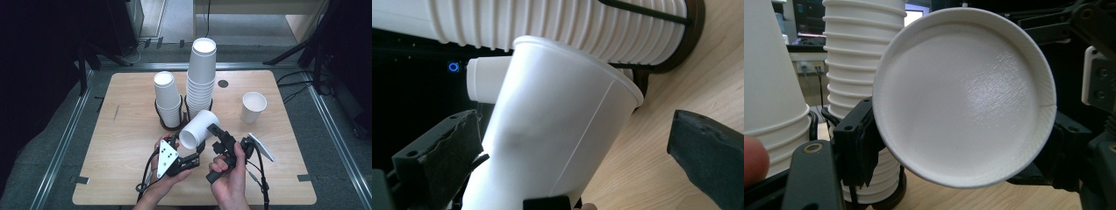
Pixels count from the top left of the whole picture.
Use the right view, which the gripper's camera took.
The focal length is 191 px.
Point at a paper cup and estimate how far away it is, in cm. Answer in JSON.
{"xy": [963, 96], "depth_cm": 8.3}
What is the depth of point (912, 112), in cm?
8.1
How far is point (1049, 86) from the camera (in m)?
0.076
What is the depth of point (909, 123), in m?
0.080
